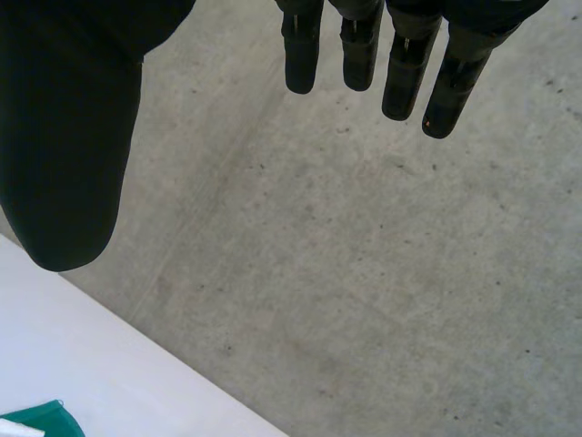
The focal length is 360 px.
nearer the camera, the surface at (72, 409) or the surface at (200, 331): The surface at (72, 409).
depth reading for the surface at (341, 93): 28.1 inches.
the surface at (553, 370) ↔ the surface at (205, 137) distance: 31.4 inches.
